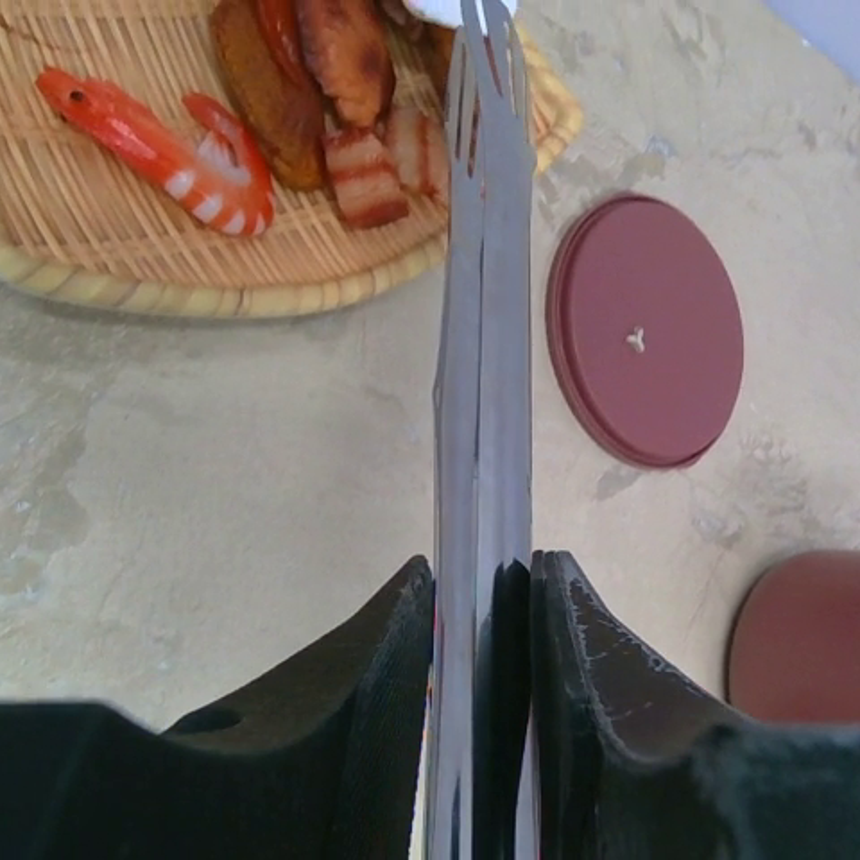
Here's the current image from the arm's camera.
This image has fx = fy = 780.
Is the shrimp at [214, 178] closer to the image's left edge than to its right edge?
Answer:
yes
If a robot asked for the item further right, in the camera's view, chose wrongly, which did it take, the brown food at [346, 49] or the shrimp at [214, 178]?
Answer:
the shrimp
